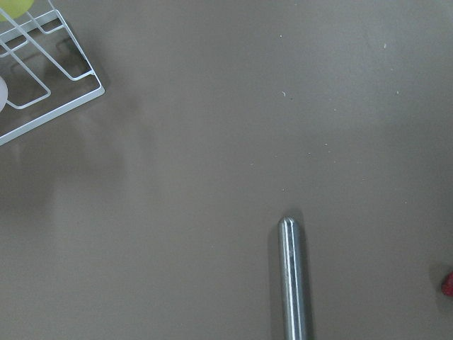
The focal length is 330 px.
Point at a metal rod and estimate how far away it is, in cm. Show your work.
Pixel: (288, 227)
Opposite edges: (282, 279), (301, 278)
Span in the image = sqrt((301 - 282)^2 + (279 - 278)^2) = 19 px
Real span: about 2.2 cm
Distance = focal length * real span / span in the image = 330 * 2.2 / 19 = 38.2 cm
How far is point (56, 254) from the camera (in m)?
0.362
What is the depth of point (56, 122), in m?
0.397
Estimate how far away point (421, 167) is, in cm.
41.5
